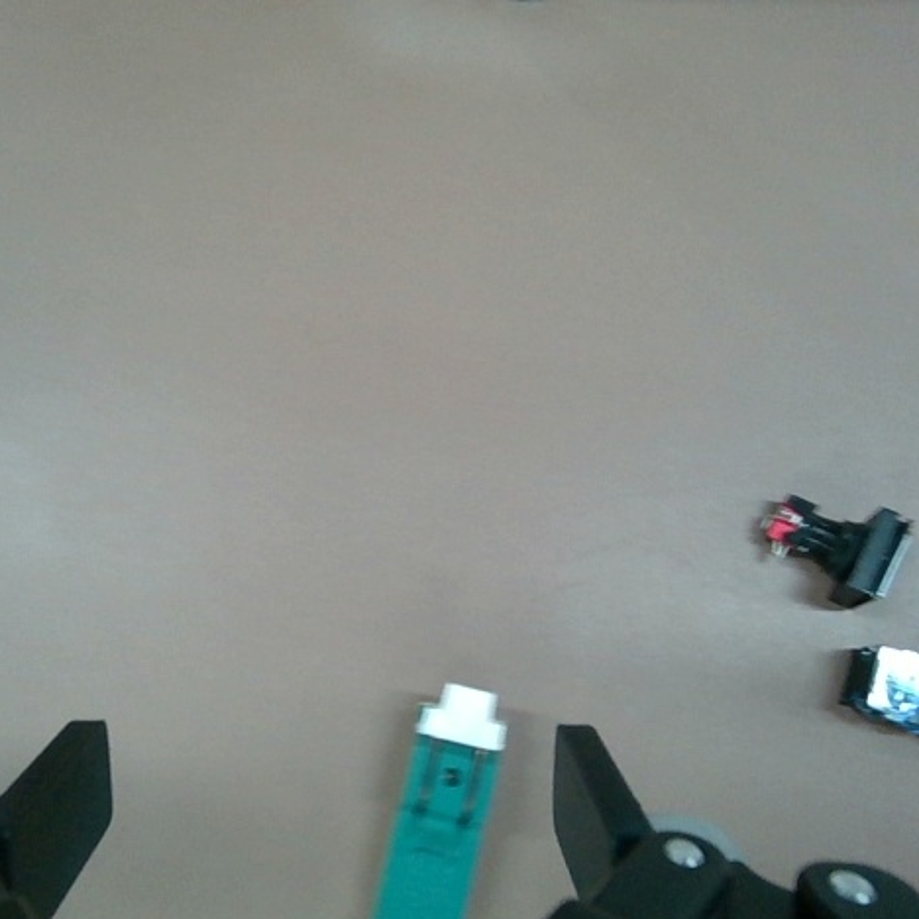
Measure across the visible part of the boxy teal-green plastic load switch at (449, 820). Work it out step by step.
True size: about 4.1 cm
Opposite edges: (402, 810), (484, 829)
Size in the image = sqrt((484 - 402)^2 + (829 - 810)^2) = 84 px
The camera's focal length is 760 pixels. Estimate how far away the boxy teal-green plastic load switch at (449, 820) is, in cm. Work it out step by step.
Depth = focal length * true size / size in the image = 760 * 4.1 / 84 = 37.1 cm
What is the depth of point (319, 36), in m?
0.538
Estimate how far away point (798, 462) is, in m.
0.444
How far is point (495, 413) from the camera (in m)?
0.462
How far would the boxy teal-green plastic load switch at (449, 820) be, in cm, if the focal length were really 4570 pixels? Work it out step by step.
Depth = focal length * true size / size in the image = 4570 * 4.1 / 84 = 223.1 cm
